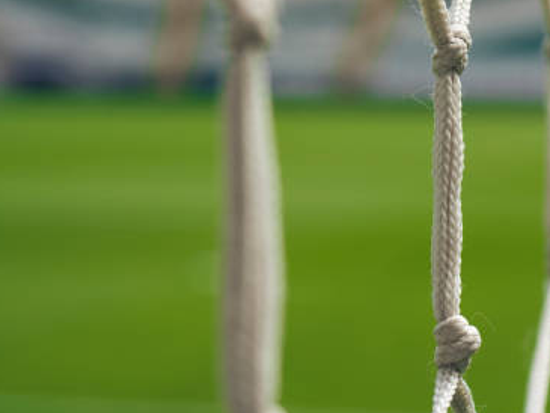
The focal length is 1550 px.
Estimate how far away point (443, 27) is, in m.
0.358
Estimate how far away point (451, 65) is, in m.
0.359
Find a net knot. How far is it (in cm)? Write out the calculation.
Position in the image: (455, 342)
Endpoints: (452, 367), (460, 315)
Size in pixels = sqrt((460 - 452)**2 + (367 - 315)**2) = 53 px
Real size ~ 1.2 cm
Depth = focal length * real size / size in pixels = 1550 * 1.2 / 53 = 35.1 cm
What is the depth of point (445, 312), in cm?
36.0
